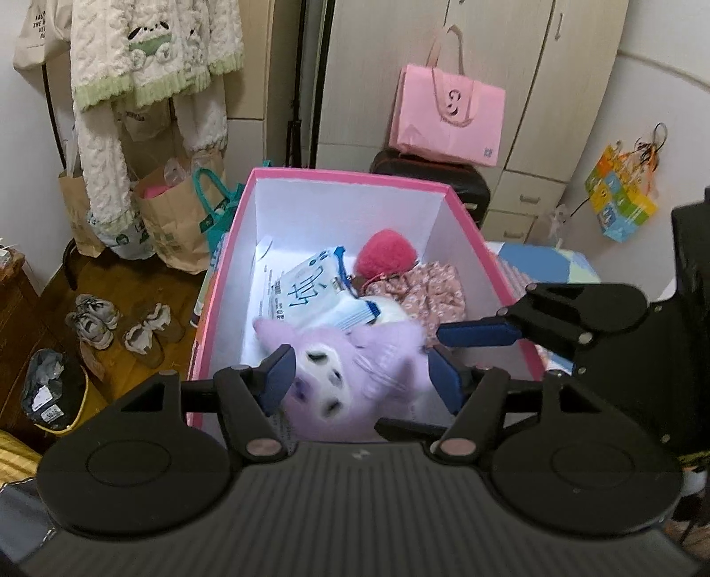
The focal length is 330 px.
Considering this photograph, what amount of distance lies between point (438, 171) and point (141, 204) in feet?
2.85

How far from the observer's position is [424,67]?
79.0 centimetres

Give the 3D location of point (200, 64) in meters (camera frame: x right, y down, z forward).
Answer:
(-0.427, -0.567, 0.691)

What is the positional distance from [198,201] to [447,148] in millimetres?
733

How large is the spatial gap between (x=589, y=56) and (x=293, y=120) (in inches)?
45.37

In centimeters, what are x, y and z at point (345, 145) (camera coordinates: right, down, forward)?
(-4.3, -40.6, 99.9)

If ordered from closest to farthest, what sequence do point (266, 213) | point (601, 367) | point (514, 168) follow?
point (601, 367) → point (266, 213) → point (514, 168)

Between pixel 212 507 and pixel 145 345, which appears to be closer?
pixel 212 507

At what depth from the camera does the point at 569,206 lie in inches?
45.30

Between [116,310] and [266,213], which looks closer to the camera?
[266,213]

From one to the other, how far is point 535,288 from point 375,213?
0.20 m

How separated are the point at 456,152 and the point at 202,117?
793 mm

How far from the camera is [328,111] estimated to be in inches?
35.98

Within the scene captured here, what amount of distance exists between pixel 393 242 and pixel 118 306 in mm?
1133

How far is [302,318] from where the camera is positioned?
0.24 m

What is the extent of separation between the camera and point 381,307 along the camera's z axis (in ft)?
0.81

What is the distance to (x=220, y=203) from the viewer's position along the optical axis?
0.97 m

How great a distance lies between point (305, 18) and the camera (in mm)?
873

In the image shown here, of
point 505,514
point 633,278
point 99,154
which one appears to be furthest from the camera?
point 633,278

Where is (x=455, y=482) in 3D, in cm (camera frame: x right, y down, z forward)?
(1.7, 3.7, 4.9)

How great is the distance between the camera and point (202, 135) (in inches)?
36.56

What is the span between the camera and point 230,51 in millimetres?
716

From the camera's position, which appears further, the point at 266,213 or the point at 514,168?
the point at 514,168
